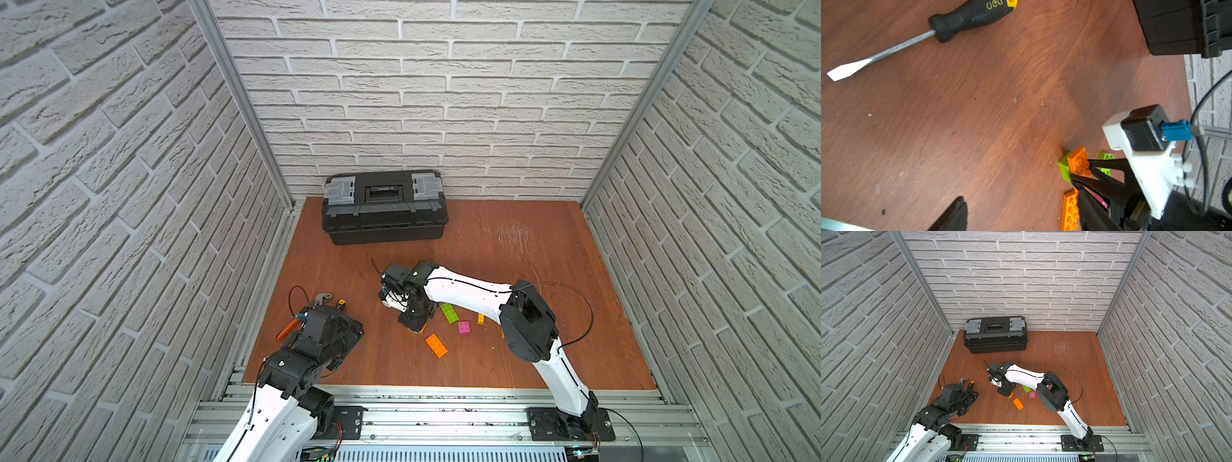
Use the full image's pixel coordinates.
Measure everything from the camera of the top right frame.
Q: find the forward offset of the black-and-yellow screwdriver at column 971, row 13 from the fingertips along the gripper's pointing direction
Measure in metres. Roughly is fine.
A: 0.11
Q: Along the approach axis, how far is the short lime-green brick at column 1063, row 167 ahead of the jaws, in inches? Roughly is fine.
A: 5
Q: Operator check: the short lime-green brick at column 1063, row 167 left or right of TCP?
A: right
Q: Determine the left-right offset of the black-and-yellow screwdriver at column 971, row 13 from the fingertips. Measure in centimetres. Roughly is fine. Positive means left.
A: +5
